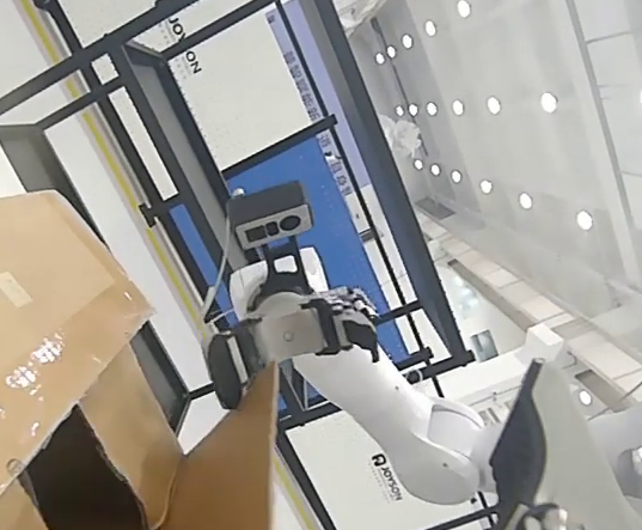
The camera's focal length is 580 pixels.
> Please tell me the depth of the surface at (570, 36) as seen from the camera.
About 5.91 m.
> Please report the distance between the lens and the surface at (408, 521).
About 3.57 m.
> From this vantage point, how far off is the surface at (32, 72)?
About 2.49 m.
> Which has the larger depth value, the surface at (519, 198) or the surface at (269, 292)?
The surface at (519, 198).
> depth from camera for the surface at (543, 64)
About 6.32 m.
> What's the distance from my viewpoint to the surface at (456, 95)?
About 6.74 m.
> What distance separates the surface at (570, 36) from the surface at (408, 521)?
About 4.76 m.
